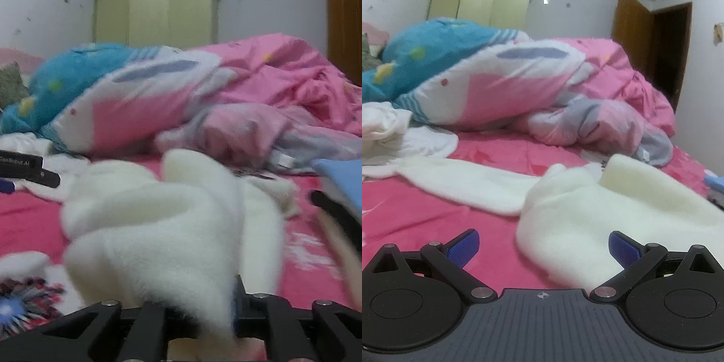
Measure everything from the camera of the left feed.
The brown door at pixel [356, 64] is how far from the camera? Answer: Approximately 2011 mm.
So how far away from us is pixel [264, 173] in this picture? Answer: Approximately 669 mm.
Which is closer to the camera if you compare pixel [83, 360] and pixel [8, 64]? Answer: Pixel [83, 360].
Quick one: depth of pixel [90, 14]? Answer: Approximately 2161 mm.
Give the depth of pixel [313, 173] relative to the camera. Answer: Approximately 647 mm.
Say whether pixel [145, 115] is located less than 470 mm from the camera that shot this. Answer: No.
